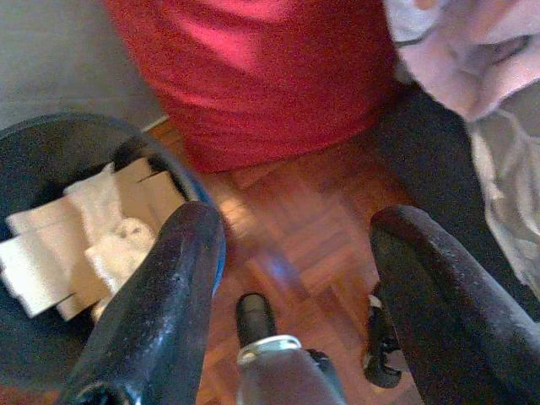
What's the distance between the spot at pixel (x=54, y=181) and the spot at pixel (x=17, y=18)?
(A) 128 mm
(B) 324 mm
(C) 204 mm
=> C
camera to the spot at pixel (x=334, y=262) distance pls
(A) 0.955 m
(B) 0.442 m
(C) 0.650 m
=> C
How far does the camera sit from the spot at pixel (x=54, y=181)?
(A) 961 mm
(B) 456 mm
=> B
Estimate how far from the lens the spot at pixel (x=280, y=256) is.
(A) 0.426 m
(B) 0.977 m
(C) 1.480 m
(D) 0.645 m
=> D
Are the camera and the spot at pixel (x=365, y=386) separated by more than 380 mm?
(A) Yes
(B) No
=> A
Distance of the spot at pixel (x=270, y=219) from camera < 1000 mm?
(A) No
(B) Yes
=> B
